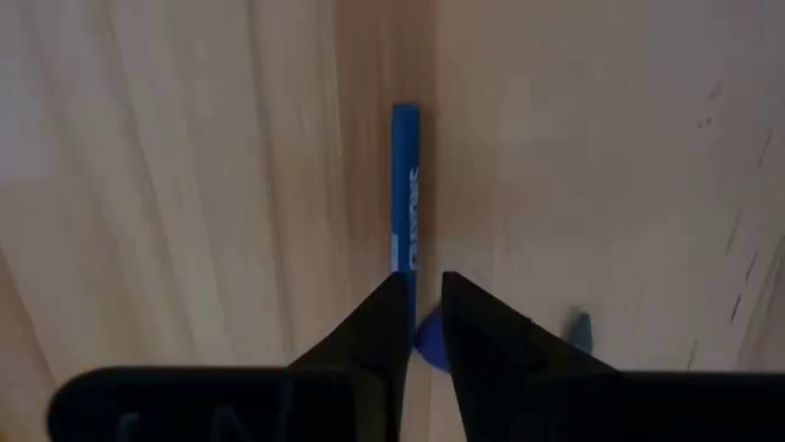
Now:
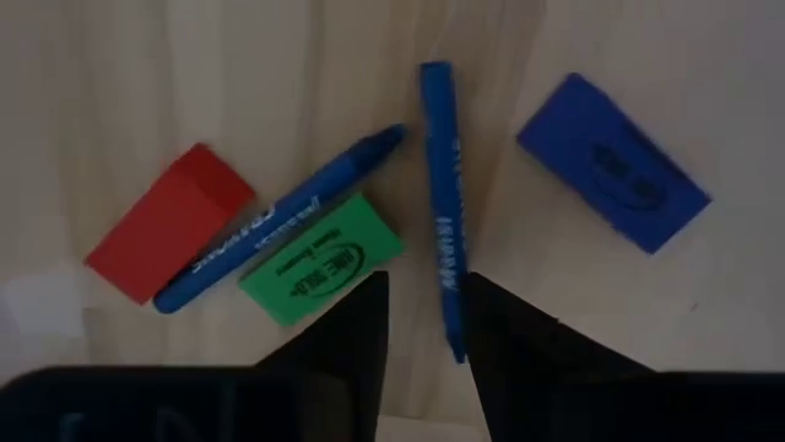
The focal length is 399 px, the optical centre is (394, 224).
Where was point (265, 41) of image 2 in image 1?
[254, 315]
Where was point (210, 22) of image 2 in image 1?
[215, 310]
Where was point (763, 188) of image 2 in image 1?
[640, 349]
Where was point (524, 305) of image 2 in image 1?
on the gripper
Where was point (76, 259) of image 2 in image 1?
out of view
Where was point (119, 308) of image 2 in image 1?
out of view
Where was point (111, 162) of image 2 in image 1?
hidden
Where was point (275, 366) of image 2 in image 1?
on the gripper
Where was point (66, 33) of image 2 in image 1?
[125, 330]
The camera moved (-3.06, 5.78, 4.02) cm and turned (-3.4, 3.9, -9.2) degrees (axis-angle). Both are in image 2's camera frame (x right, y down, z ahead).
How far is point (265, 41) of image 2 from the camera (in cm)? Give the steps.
In image 1: (254, 315)
Lens distortion: small
Corrected for the turn = (254, 315) rotated by (3.4, -3.9, 9.2) degrees = (213, 267)
Parallax in y = 267 - 41 = 226 px
Pixels from centre = 267 - 224 = 43 px
Depth = (focal length * move down - pixels from centre * move ahead) / parallax = (399 * 5.78 - 43 * 4.02) / 226 = (2306.22 - 172.86) / 226 = 2133.36 / 226 = 9.4 cm
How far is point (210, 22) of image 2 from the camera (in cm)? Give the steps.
In image 1: (215, 310)
Lens distortion: small
Corrected for the turn = (215, 310) rotated by (3.4, -3.9, 9.2) degrees = (173, 256)
Parallax in y = 256 - 22 = 234 px
Pixels from centre = 256 - 224 = 32 px
Depth = (focal length * move down - pixels from centre * move ahead) / parallax = (399 * 5.78 - 32 * 4.02) / 234 = (2306.22 - 128.64) / 234 = 2177.58 / 234 = 9.3 cm
